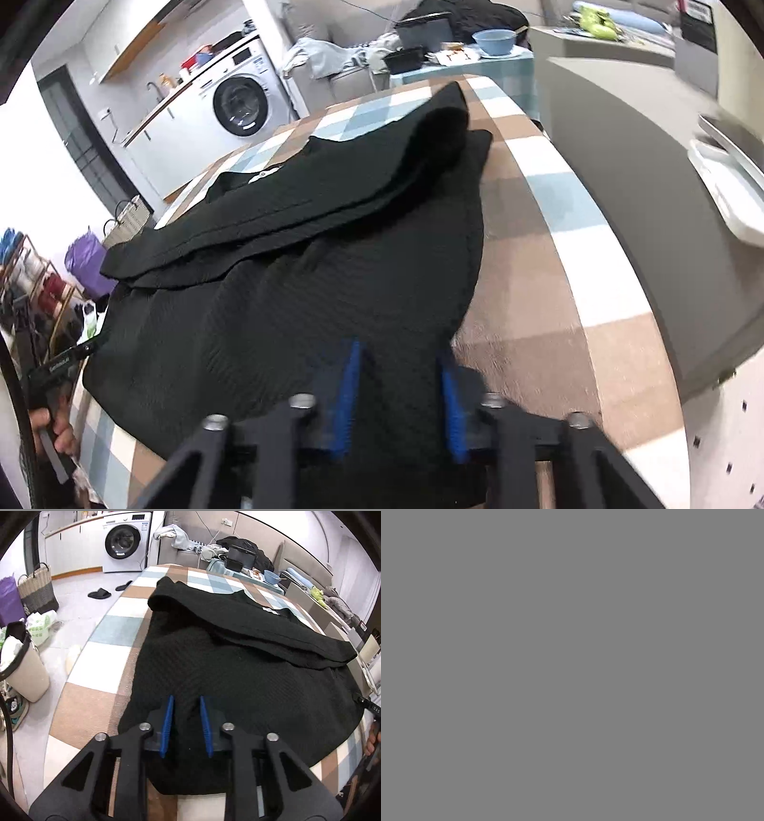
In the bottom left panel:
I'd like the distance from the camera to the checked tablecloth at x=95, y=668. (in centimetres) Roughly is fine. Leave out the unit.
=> 15
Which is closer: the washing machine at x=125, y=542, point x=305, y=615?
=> point x=305, y=615
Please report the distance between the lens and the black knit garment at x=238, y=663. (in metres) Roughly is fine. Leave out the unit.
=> 0.18
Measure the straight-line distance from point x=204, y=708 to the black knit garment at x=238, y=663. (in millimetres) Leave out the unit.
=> 98
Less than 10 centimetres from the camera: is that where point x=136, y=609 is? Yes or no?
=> No.
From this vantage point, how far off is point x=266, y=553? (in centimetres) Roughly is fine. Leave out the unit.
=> 185
